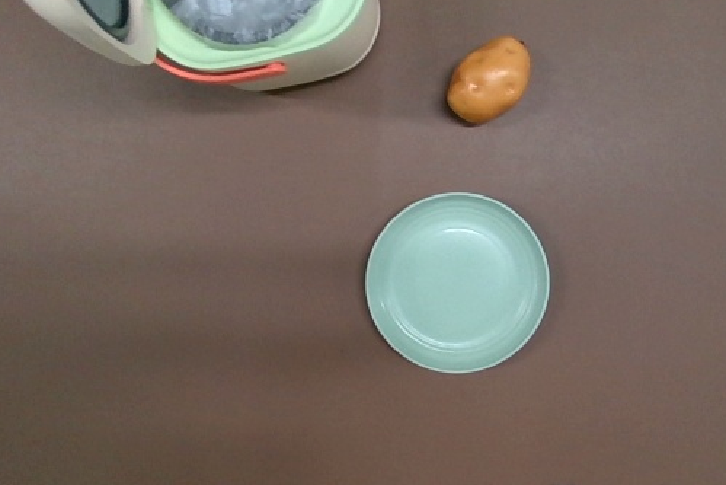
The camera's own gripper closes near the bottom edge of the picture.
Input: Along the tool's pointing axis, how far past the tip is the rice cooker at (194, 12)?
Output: 11.6 inches
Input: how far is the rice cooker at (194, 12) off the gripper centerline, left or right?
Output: 6.5 inches to the left
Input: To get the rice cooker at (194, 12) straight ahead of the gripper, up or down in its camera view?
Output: Up
